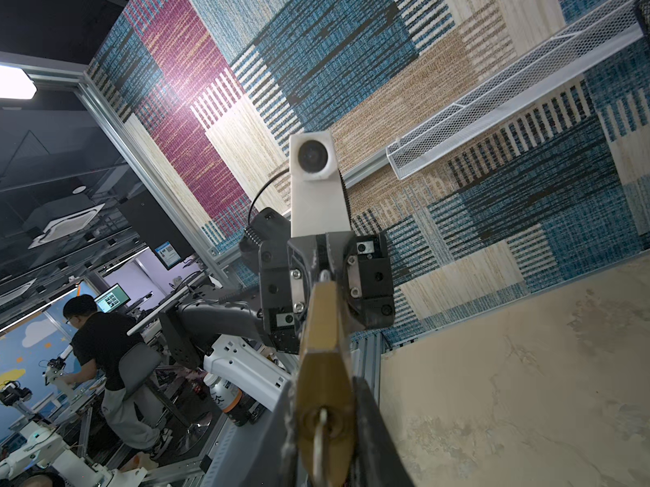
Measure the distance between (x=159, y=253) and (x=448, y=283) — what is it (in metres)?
0.851

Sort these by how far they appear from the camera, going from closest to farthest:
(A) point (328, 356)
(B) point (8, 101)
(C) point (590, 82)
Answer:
(A) point (328, 356) < (C) point (590, 82) < (B) point (8, 101)

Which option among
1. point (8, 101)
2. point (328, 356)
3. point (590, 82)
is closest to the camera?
point (328, 356)

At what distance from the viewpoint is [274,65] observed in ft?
1.840

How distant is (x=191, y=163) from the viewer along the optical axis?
2.242 feet

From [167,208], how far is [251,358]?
468 mm

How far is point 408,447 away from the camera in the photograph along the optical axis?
0.471 metres

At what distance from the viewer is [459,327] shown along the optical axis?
615 mm

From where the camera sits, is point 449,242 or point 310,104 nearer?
point 310,104

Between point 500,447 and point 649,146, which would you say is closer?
point 500,447

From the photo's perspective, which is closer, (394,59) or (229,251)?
(394,59)

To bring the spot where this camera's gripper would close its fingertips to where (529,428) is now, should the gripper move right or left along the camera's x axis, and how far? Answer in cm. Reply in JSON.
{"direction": "right", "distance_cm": 29.0}

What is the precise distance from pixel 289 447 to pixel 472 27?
0.632 metres

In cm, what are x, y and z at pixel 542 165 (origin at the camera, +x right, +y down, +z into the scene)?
(42.6, -14.3, 53.5)

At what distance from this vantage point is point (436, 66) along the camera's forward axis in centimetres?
50.9

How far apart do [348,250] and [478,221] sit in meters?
0.532

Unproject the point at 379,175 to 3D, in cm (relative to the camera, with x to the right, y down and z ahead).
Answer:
(12.1, -14.2, 60.6)

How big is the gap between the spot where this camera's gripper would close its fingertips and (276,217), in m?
0.218

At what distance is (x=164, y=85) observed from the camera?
62.3cm

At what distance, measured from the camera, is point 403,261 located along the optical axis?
26.54 inches

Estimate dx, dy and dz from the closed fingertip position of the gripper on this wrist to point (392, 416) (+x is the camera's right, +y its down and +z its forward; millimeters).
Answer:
(132, 264, 441)

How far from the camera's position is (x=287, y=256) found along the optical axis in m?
0.207

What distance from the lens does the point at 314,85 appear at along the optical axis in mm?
561

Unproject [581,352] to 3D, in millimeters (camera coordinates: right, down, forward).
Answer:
(398, 159, 427)

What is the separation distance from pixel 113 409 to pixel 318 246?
2902 millimetres

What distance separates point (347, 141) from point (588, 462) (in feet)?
1.914

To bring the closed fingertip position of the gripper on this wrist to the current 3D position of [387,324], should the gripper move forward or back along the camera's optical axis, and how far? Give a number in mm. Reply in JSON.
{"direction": "forward", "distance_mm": 107}
